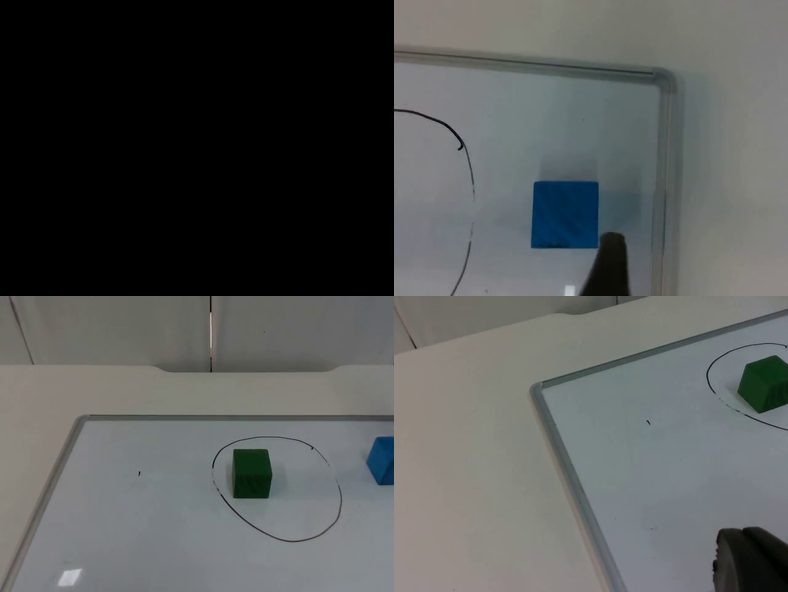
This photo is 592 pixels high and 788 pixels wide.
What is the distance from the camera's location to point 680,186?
1.107 feet

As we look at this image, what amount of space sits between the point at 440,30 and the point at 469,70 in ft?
0.18

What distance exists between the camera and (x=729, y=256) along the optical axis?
1.065ft

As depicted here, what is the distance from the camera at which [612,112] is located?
350 millimetres

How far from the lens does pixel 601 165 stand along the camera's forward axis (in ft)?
1.11

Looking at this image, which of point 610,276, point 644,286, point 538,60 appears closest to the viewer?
point 610,276

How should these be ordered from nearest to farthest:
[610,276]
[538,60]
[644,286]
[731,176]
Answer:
[610,276] < [644,286] < [731,176] < [538,60]

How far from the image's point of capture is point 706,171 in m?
0.34

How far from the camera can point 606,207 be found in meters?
0.33

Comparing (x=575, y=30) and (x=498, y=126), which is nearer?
(x=498, y=126)

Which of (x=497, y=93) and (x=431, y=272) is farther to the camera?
(x=497, y=93)

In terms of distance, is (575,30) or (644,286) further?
(575,30)

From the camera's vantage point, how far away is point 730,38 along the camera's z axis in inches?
14.63

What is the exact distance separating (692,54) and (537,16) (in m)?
0.16

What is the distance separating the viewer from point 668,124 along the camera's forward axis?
0.35m

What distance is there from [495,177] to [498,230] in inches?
1.85

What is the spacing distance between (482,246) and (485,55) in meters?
0.18

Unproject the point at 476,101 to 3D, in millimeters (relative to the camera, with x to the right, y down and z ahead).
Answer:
(-106, -53, 351)

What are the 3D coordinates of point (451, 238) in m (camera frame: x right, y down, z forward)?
(-0.118, 0.068, 0.322)

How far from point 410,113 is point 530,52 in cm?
12.4

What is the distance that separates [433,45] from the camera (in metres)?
0.37

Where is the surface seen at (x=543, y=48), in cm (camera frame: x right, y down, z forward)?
(-4.5, -10.7, 36.7)
